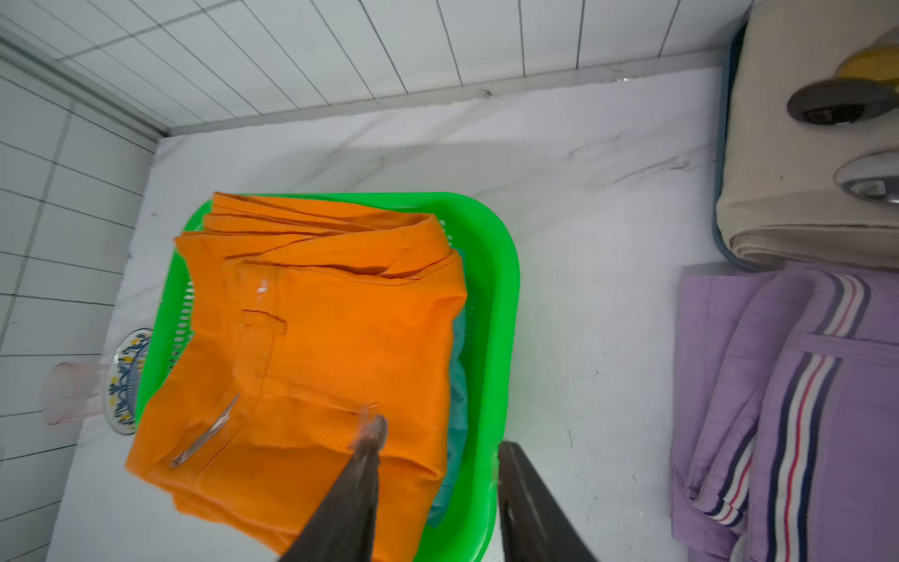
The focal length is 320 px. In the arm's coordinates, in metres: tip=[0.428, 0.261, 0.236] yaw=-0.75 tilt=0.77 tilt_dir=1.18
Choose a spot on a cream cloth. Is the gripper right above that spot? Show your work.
Cream cloth: pixel (788, 170)
Where the gripper would land: (501, 411)
Error right in the image ≈ 0.207 m
Error up in the image ≈ 0.160 m
Image right, in the arm's axes = (cos(yaw), sin(yaw)) = (cos(-0.75), sin(-0.75)) = (0.732, -0.682)
Image up, in the arm's axes = (-sin(yaw), cos(yaw)) = (0.682, 0.732)
Move = error right · image right + error up · image up = 0.207 · (0.732, -0.682) + 0.160 · (0.682, 0.732) = (0.261, -0.024) m
Target = tip + move = (0.428, 0.261) + (0.261, -0.024) = (0.689, 0.237) m
Length of the move = √(0.261² + (-0.024)²) = 0.262 m
Lined up (within 0.02 m)? 0.262 ≥ 0.02, so no
